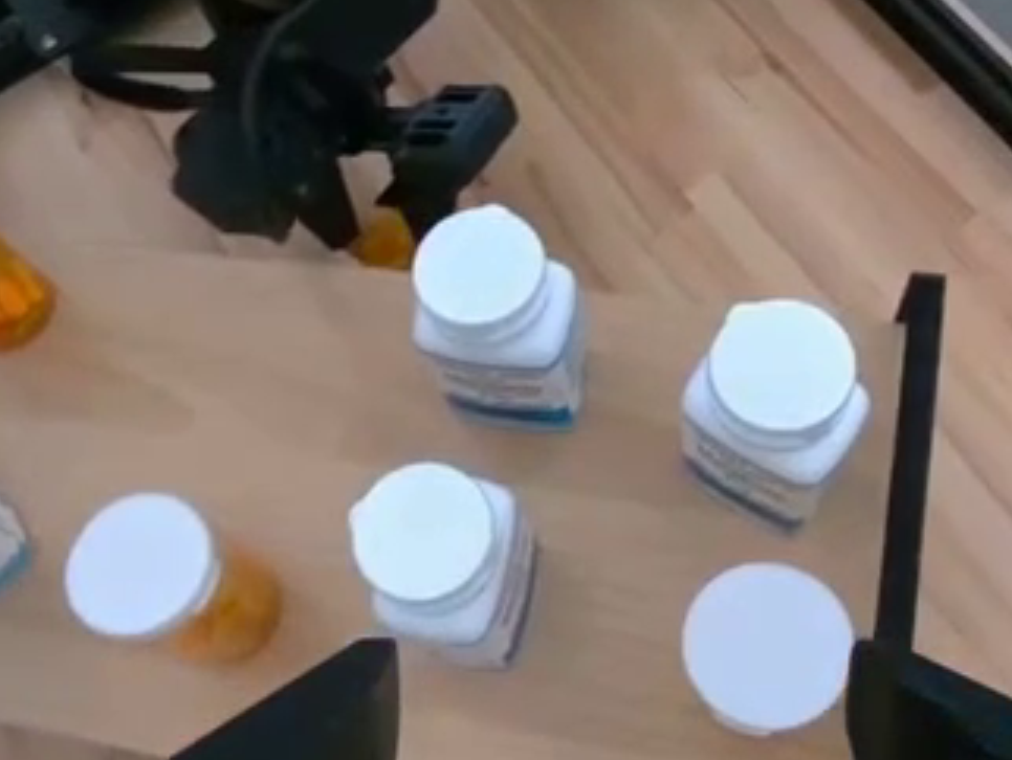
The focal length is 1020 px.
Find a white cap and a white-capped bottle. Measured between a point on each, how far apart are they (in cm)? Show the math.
White cap: pixel (768, 635), depth ≈ 27.3 cm
White-capped bottle: pixel (774, 403), depth ≈ 27.4 cm
Offset in the image plane ≈ 6.2 cm
Depth offset = 27.4 - 27.3 = 0.1 cm
Straight-line distance = √(offset in the image plane² + depth offset²) = √(6.2² + 0.1²) = 6.2 cm
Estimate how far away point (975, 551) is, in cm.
48.1
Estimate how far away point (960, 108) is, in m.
0.555
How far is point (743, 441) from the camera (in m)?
0.287
